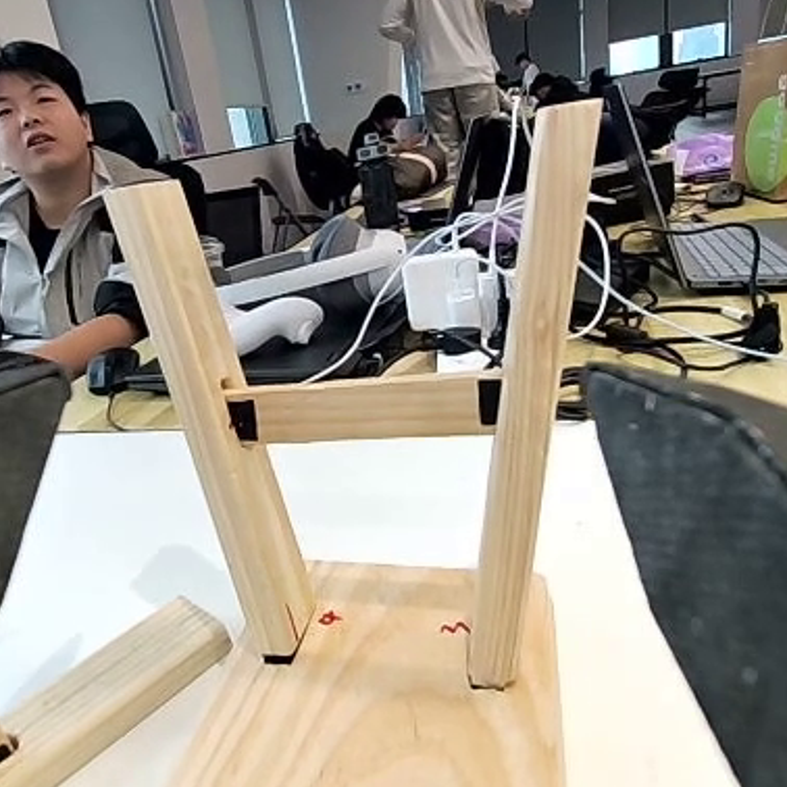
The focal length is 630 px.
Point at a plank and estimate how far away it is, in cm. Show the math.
Location: (161, 656)
Edge pixels: (58, 681), (107, 746)
Apparent span = sqrt((107 - 58)**2 + (746 - 681)**2) = 81 px
Actual span ~ 3.8 cm
Distance = focal length * actual span / apparent span = 630 * 3.8 / 81 = 29.6 cm
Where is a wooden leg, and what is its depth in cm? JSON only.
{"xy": [567, 128], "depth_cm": 20.1}
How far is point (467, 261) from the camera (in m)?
0.626
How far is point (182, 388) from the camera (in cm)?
26.4
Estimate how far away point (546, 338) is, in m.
0.217
